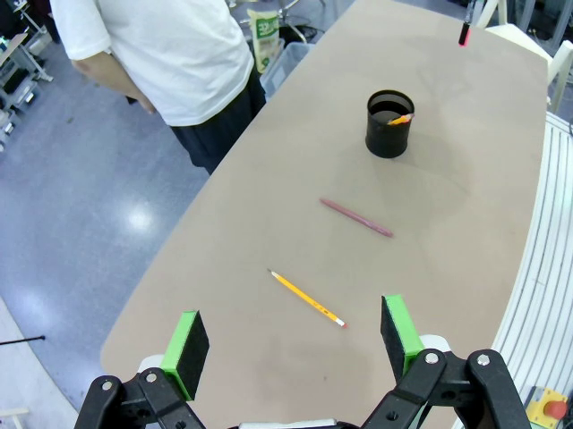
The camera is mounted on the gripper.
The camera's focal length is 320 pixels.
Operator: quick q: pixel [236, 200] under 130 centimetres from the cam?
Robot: yes
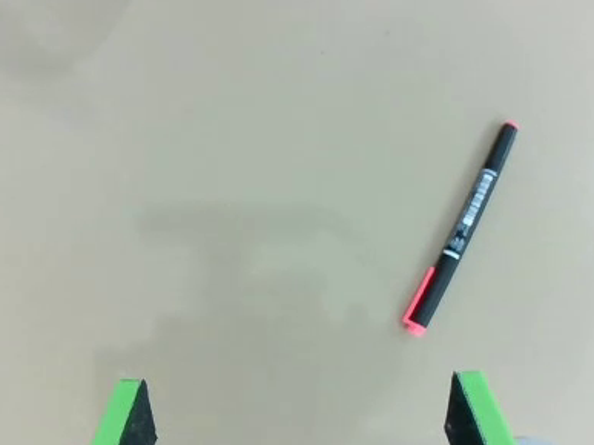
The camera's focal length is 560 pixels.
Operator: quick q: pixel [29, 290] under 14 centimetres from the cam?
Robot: no
